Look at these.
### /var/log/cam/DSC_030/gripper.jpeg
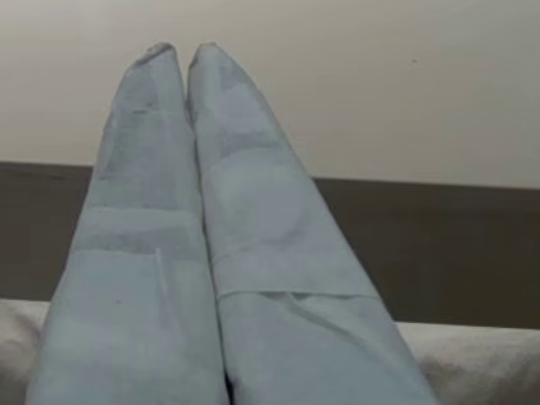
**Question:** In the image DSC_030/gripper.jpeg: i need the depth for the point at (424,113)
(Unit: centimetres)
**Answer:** 41.0

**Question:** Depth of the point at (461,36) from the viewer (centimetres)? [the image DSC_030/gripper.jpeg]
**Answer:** 46.5

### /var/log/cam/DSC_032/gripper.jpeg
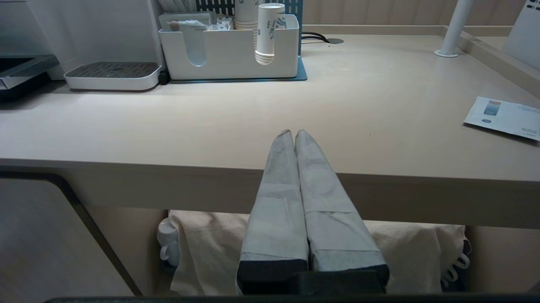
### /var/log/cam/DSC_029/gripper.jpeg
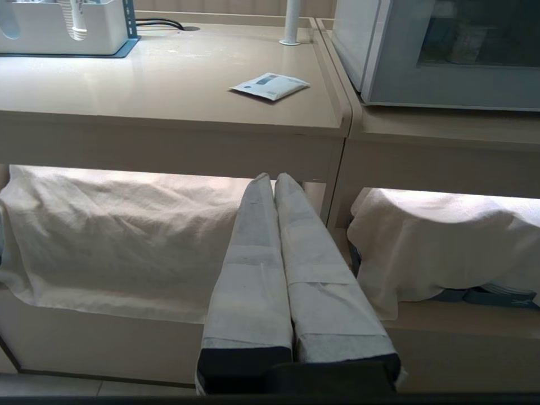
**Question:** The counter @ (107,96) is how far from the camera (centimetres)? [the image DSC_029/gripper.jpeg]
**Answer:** 60.7

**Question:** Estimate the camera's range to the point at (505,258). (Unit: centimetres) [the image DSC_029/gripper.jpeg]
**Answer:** 86.0

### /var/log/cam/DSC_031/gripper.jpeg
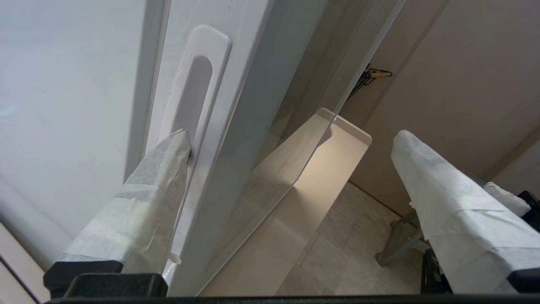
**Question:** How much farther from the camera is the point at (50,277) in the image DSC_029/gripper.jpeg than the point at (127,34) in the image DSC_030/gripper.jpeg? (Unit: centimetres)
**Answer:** 43.8

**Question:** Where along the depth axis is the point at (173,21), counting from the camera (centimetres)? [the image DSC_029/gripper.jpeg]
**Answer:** 103.6

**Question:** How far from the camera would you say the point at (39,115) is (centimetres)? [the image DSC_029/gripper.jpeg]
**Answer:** 54.4

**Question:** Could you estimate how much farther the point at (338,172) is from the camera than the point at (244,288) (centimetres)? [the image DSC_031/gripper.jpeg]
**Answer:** 31.6

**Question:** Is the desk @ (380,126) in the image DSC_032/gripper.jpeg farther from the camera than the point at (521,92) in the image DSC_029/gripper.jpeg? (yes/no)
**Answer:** no

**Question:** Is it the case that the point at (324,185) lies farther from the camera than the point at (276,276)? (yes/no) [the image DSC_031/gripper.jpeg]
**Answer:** yes

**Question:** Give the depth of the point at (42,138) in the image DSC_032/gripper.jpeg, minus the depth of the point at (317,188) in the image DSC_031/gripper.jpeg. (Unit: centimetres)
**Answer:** -16.4

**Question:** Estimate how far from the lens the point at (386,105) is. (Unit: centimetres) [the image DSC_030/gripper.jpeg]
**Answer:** 41.0

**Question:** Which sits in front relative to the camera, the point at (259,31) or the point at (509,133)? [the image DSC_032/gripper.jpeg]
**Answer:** point at (509,133)

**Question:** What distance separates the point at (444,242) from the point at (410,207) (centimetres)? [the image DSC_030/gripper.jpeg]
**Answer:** 2.9

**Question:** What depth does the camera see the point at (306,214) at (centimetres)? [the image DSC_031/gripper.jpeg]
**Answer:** 52.2

